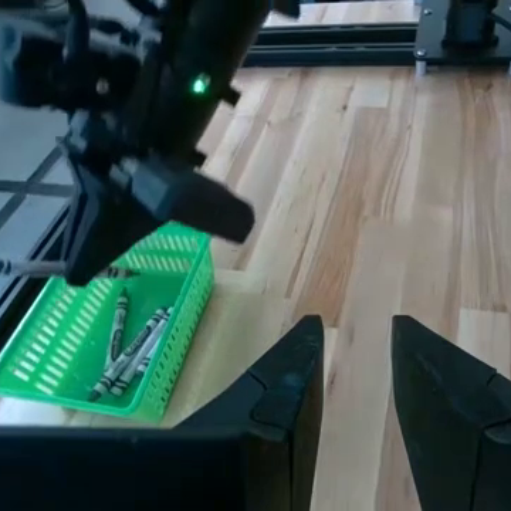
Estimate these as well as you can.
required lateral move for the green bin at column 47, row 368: left
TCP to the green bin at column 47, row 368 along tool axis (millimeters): 189
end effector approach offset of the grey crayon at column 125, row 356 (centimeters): 20.2
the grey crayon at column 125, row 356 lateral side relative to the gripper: left
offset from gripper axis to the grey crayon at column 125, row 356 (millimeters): left by 157, then down by 131
